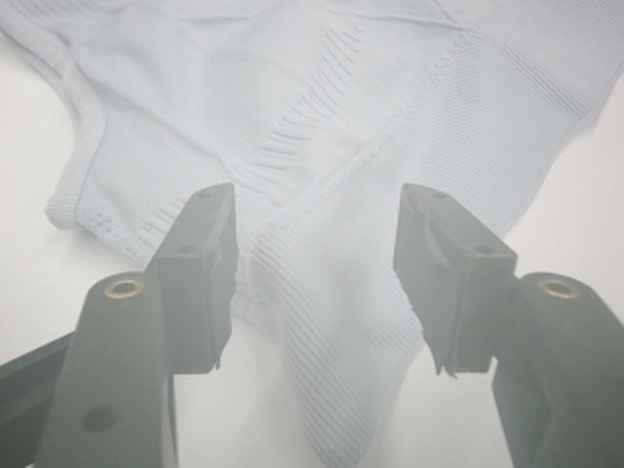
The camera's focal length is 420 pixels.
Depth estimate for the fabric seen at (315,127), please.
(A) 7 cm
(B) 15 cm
B
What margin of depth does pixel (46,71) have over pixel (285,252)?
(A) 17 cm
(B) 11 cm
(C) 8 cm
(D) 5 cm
B
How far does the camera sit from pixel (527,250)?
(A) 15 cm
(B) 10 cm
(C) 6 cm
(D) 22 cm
A
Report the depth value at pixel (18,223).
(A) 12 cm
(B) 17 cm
B
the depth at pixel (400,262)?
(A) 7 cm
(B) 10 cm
B
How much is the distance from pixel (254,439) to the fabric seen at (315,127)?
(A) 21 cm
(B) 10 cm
B
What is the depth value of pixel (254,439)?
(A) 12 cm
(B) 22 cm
A
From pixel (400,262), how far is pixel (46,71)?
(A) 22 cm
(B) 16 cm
A
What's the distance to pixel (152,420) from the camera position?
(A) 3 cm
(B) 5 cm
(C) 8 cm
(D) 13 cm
B
